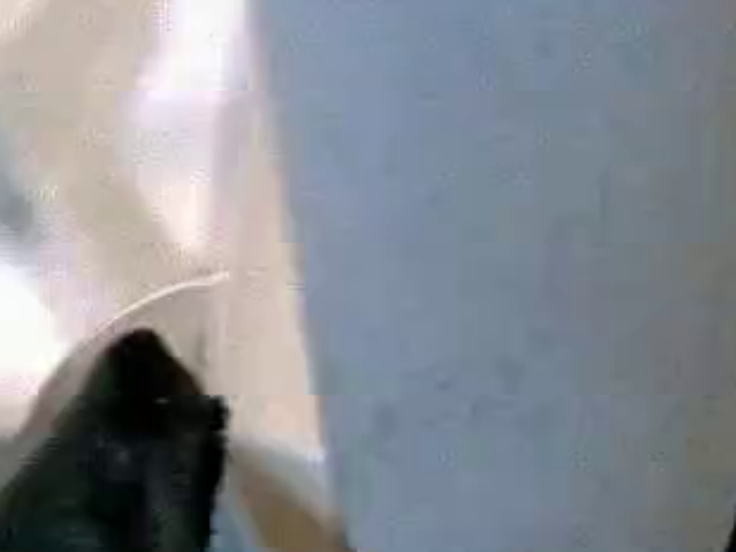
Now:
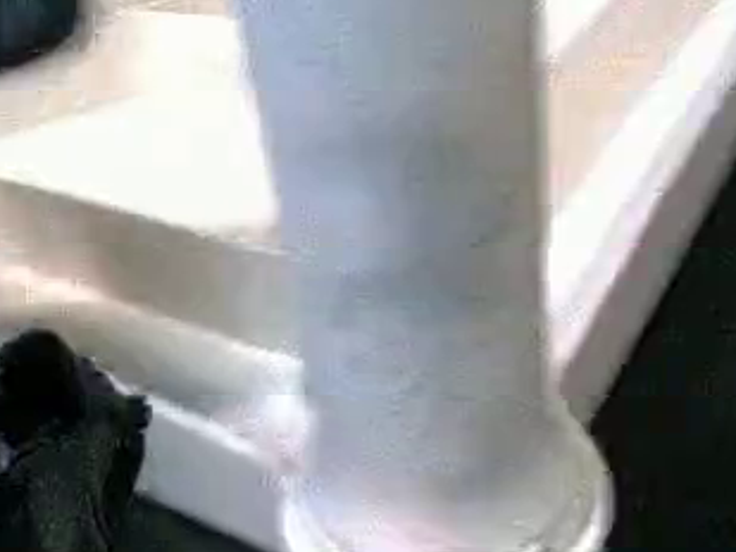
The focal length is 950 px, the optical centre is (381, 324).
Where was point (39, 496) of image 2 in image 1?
on the gripper
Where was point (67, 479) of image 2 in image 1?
on the gripper
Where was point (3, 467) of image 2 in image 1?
on the gripper
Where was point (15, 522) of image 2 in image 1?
on the gripper
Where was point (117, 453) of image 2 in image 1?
on the gripper
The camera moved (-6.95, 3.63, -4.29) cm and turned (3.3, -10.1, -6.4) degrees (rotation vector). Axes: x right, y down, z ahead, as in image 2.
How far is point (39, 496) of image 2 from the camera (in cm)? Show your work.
In image 1: it moves with the camera, so can't triangulate
Depth by eye ≈ 7.6 cm
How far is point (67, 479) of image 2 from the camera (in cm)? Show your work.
In image 1: it moves with the camera, so can't triangulate
Depth by eye ≈ 8.0 cm
